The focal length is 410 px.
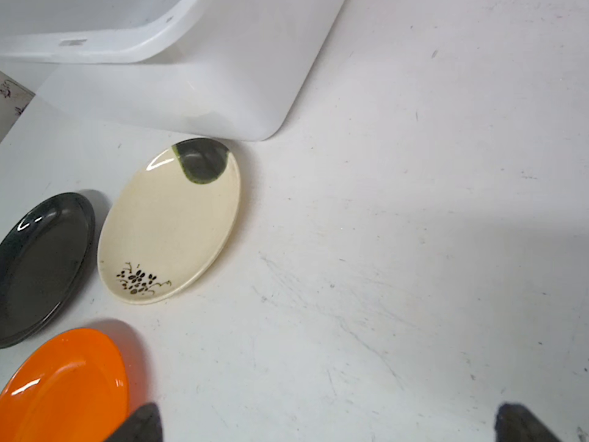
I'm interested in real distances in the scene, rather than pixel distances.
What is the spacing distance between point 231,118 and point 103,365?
20.7 centimetres

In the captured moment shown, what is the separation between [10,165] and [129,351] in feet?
1.29

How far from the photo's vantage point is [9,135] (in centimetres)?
63.7

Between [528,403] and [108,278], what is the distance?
0.33 m

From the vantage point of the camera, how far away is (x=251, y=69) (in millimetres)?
316

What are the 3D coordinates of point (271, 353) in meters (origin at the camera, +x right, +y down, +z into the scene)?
(-0.014, 0.083, 0.286)

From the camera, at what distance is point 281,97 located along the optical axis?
1.169 feet

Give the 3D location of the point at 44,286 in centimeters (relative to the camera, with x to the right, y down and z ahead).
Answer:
(-24.3, 5.7, 42.9)

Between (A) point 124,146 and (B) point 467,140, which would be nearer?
(B) point 467,140

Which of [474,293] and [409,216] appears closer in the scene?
[474,293]

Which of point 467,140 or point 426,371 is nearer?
point 426,371

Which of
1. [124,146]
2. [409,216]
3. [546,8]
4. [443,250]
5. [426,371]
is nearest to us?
[426,371]

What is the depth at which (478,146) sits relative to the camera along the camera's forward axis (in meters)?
0.28

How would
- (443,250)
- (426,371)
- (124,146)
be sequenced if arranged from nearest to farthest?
(426,371) < (443,250) < (124,146)

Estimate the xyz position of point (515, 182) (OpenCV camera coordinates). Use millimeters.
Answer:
(145, -24, 257)

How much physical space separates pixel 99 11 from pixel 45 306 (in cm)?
39.8

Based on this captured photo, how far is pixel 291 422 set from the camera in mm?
261

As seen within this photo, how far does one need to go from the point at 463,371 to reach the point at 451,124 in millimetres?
163

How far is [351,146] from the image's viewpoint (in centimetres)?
33.2

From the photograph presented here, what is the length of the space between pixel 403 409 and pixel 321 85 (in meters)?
0.27

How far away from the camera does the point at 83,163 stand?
19.96 inches

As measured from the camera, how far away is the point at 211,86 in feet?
1.01

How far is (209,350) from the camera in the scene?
31.2 cm
